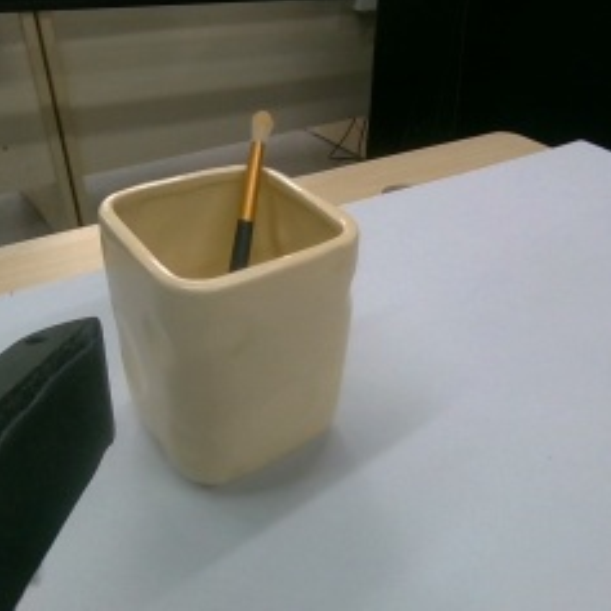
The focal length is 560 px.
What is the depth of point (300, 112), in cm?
178.3
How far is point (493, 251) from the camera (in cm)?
42.6
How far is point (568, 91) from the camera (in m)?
1.213
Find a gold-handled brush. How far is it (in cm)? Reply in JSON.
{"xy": [248, 192], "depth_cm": 24.6}
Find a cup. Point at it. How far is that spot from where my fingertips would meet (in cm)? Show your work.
Where the fingertips would meet: pixel (363, 338), depth: about 11.4 cm
Cup: pixel (230, 331), depth: about 19.0 cm
Ahead = object depth - fingertip depth = 19.0 - 11.4 = 7.6 cm
Right of the fingertips: about -3.8 cm
Down from the fingertips: about 0.3 cm
Total distance = sqrt(ahead^2 + right^2 + down^2) = sqrt(7.6^2 + (-3.8)^2 + 0.3^2) = 8.5 cm
